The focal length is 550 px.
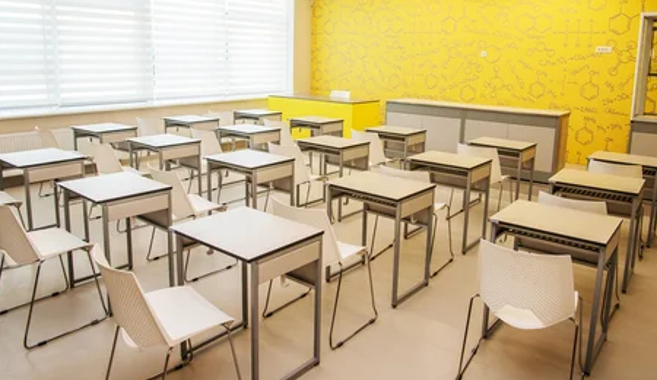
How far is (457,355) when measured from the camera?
128 inches

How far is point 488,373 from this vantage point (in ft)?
10.1

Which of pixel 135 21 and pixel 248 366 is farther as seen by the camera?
pixel 135 21

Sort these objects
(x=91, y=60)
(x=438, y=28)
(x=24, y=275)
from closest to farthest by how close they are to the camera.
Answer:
(x=24, y=275)
(x=91, y=60)
(x=438, y=28)

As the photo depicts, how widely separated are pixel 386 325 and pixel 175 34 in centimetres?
714

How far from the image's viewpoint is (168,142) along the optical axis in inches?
227

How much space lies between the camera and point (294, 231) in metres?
3.00

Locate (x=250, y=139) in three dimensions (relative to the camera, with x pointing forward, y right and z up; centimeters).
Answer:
(672, -96, 62)

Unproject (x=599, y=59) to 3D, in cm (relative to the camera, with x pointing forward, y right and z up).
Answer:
(817, 411, 198)

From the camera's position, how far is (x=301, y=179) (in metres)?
5.53

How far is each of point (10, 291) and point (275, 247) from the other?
2.43 metres

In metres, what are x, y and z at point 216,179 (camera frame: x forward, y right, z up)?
(7.41, -1.50, 0.15)

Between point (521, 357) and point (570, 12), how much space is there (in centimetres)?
679

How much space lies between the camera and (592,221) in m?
3.29

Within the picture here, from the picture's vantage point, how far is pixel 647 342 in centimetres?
347

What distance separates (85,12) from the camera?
784cm

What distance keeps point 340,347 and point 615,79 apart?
686 cm

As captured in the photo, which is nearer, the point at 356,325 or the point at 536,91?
the point at 356,325

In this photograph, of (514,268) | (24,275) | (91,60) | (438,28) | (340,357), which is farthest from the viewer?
(438,28)

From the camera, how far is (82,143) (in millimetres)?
5676

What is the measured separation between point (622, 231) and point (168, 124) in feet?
19.0

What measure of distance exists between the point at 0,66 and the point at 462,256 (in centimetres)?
621

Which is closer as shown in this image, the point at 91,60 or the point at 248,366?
the point at 248,366
